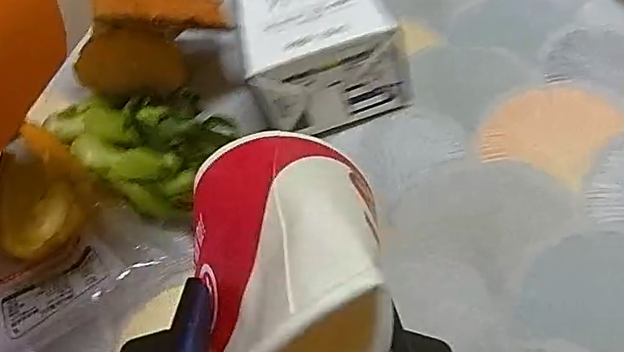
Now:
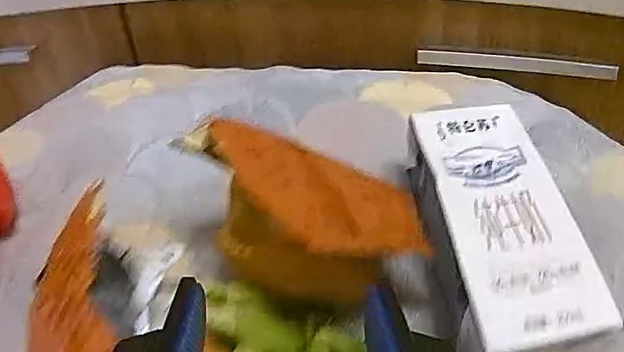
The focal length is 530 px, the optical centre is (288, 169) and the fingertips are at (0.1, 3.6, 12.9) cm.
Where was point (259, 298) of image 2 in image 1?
[98, 102]
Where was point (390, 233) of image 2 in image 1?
[177, 14]
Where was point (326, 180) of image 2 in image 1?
out of view
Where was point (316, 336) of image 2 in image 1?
[136, 114]
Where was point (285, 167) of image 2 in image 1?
out of view
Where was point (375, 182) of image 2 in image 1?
out of view
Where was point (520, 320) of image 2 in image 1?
[283, 44]
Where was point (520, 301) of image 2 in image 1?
[287, 32]
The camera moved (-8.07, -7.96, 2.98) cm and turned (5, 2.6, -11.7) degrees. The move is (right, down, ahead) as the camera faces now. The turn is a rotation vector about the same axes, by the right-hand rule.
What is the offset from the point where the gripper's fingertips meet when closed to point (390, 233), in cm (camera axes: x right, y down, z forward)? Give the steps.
Same point in image 1: (177, 14)
Lens distortion: small
With the camera's turn undone = (177, 14) rotated by (-5, -2.6, 11.7) degrees = (183, 40)
Parallax in x = 183 − 390 = -207 px
Pixels from centre = 183 − 288 = -105 px
Depth = (focal length × move right − pixels from centre × move ahead) ÷ parallax = (530 × (-8.07) − (-105) × 2.98) ÷ (-207) = (-4277.1 − (-312.9)) ÷ (-207) = -3964.2 ÷ (-207) = 19.2 cm
Right of the camera = (x − centre x) × depth ÷ focal length = (390 − 288) × 19.2 ÷ 530 = 3.7 cm
Down from the camera = (y − centre y) × depth ÷ focal length = (233 − 169) × 19.2 ÷ 530 = 2.3 cm
Offset = (right, down, depth) − fingertips = (3.7, 2.3, 19.2) − (0.1, 3.6, 12.9) = (3.6, -1.3, 6.3) cm
Would closing now pinch that exact spot? no
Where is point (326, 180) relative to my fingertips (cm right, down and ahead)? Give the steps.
Same point in image 1: out of view, so can't triangulate
Depth by eye ≈ 19.8 cm
Right of the camera = (x − centre x) × depth ÷ focal length = (326 − 288) × 19.8 ÷ 530 = 1.4 cm
Down from the camera = (y − centre y) × depth ÷ focal length = (180 − 169) × 19.8 ÷ 530 = 0.4 cm
Offset = (right, down, depth) − fingertips = (1.4, 0.4, 19.8) − (0.1, 3.6, 12.9) = (1.3, -3.2, 6.9) cm
Would closing now pinch that exact spot? no
